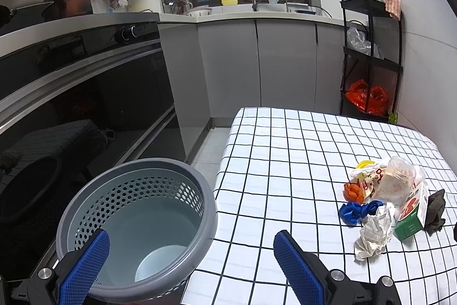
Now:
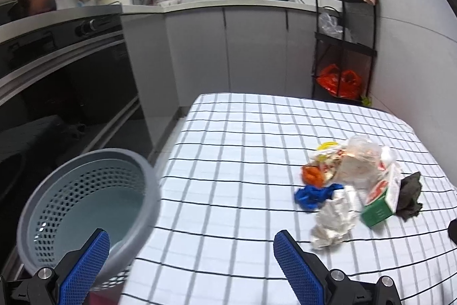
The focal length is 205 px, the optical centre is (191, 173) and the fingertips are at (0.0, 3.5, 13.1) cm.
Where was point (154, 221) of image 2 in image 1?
[213, 234]
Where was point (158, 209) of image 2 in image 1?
[216, 221]
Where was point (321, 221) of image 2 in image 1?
[365, 234]
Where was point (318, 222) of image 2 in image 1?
[362, 236]
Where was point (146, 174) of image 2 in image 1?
[201, 185]
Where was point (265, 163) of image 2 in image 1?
[311, 179]
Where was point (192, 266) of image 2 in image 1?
[251, 277]
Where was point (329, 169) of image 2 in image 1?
[368, 187]
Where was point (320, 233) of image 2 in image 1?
[364, 246]
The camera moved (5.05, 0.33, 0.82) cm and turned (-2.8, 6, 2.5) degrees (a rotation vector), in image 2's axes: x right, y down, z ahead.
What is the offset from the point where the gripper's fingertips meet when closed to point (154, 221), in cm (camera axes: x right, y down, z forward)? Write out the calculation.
Same point in image 1: (213, 234)
Lens distortion: small
Corrected for the turn = (213, 234) rotated by (2.8, -6, -2.5) degrees = (194, 222)
Parallax in x = 194 − 154 = 40 px
Pixels from centre = 194 − 191 = 3 px
Depth = (focal length × move right − pixels from centre × move ahead) ÷ parallax = (205 × 5.05 − 3 × 0.82) ÷ 40 = (1035.25 − 2.46) ÷ 40 = 1032.79 ÷ 40 = 25.8 cm
Right of the camera ≈ -4.9 cm
Down from the camera ≈ 6.3 cm
Offset = (right, down, depth) − fingertips = (-4.9, 6.3, 25.8) − (0.0, 3.5, 13.1) = (-4.9, 2.8, 12.7) cm
Would the fingertips close on that exact spot? no
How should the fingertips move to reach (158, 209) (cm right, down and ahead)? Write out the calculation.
Same point in image 1: (216, 221)
Lens distortion: small
Corrected for the turn = (216, 221) rotated by (2.8, -6, -2.5) degrees = (196, 210)
Parallax in x = 196 − 158 = 38 px
Pixels from centre = 196 − 191 = 5 px
Depth = (focal length × move right − pixels from centre × move ahead) ÷ parallax = (205 × 5.05 − 5 × 0.82) ÷ 38 = (1035.25 − 4.1) ÷ 38 = 1031.15 ÷ 38 = 27.1 cm
Right of the camera = (x − centre x) × depth ÷ focal length = (158 − 191) × 27.1 ÷ 205 = -4.4 cm
Down from the camera = (y − centre y) × depth ÷ focal length = (209 − 173) × 27.1 ÷ 205 = 4.8 cm
Offset = (right, down, depth) − fingertips = (-4.4, 4.8, 27.1) − (0.0, 3.5, 13.1) = (-4.4, 1.3, 14.0) cm
Would the fingertips close on that exact spot? no
